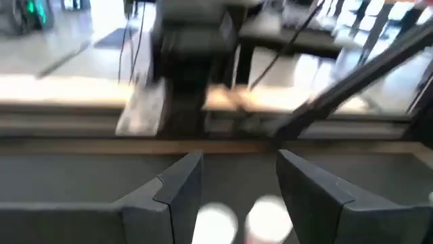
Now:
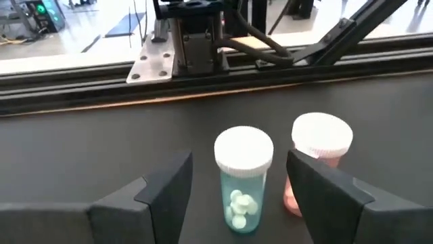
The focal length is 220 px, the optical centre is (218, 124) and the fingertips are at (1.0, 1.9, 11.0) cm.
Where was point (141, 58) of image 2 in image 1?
[131, 107]
